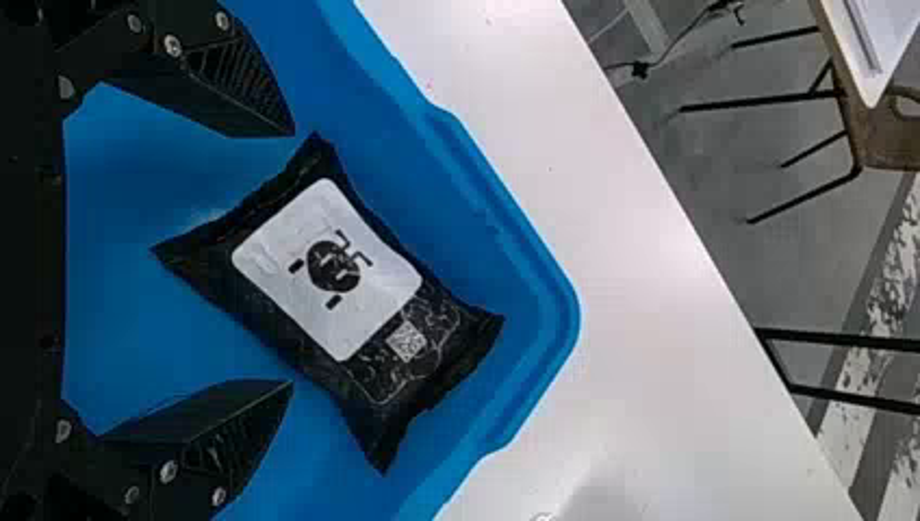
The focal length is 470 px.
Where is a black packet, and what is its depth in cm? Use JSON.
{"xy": [298, 263], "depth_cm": 19.8}
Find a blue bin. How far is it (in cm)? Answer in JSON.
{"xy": [161, 174], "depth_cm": 19.9}
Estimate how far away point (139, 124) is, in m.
0.20
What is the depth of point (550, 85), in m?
0.32
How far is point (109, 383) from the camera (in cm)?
18.4
